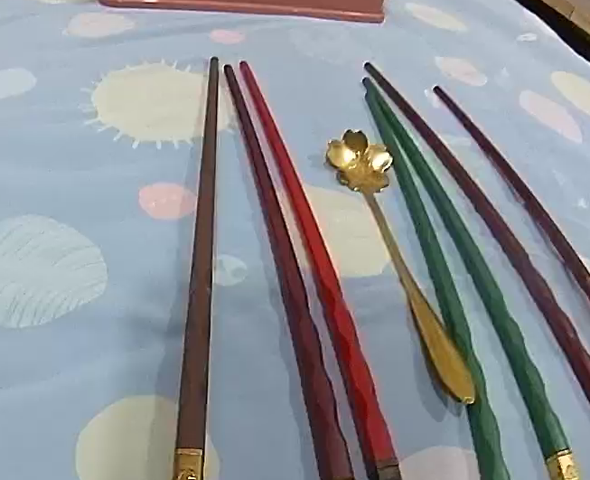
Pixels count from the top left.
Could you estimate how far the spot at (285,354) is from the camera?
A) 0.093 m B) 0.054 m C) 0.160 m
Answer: C)
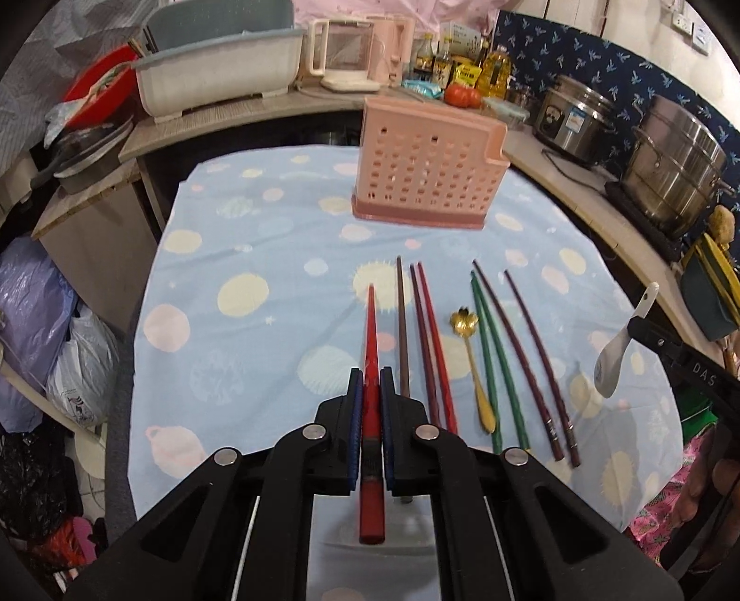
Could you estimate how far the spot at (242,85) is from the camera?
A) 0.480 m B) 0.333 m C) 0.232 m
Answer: A)
